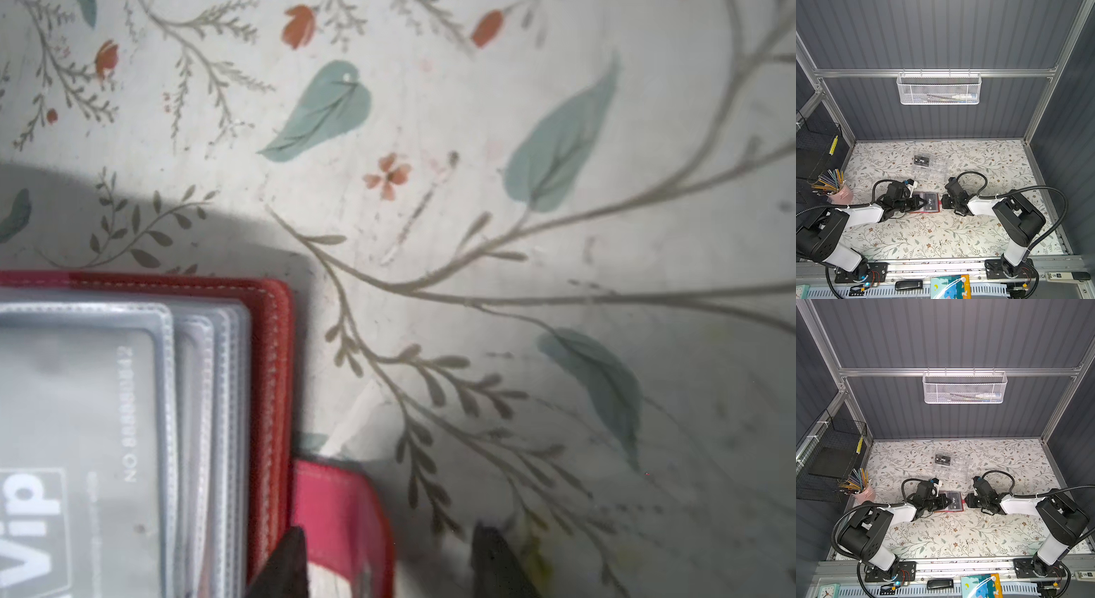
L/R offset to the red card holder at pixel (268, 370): 30 millimeters to the left
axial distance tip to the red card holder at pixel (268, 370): 26 millimeters
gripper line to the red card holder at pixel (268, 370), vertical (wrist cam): 24 millimeters up
